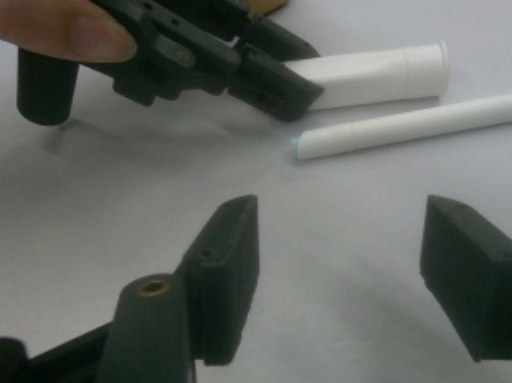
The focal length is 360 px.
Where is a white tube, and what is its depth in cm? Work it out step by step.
Pixel: (397, 75)
Edges: (319, 84), (446, 67)
Size in pixels = sqrt((446 - 319)^2 + (84 - 67)^2) = 128 px
Real size ≈ 6.2 cm
Depth = focal length * real size / size in pixels = 360 * 6.2 / 128 = 17.4 cm
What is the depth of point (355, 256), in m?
0.139
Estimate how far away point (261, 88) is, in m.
0.167
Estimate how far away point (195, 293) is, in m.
0.069
